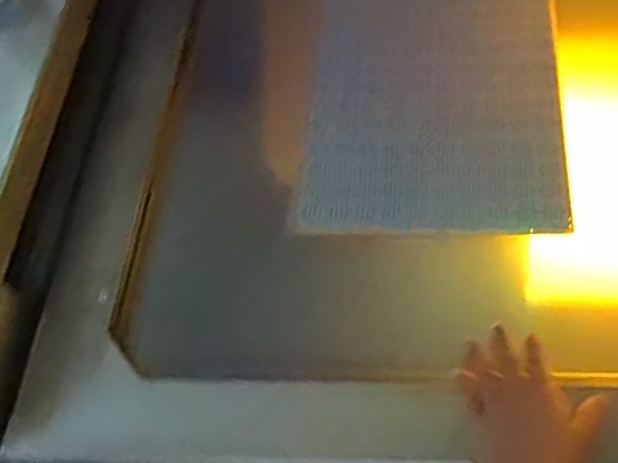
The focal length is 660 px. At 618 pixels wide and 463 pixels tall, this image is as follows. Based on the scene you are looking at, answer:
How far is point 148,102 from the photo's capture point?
2.884 feet

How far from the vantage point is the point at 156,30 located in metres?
0.916

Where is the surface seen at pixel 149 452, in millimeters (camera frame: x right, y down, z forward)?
(-142, 204, 637)

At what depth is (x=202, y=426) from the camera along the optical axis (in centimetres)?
63.8

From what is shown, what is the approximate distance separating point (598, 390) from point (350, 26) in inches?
20.74

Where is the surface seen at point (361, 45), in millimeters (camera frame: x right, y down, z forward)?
(69, -233, 823)

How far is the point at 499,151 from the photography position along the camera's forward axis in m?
0.733

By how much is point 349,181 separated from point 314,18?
9.49 inches

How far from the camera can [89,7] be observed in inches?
34.50

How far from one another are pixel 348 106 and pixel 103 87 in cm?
30.6

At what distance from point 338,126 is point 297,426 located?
35.0cm

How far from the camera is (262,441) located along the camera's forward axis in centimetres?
62.7

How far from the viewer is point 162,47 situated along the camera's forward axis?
909mm

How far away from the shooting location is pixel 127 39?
3.001 ft

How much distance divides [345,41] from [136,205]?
12.77 inches

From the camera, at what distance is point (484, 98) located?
2.511 feet

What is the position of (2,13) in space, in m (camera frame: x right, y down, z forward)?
(-0.348, -0.254, 0.830)

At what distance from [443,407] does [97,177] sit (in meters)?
0.491
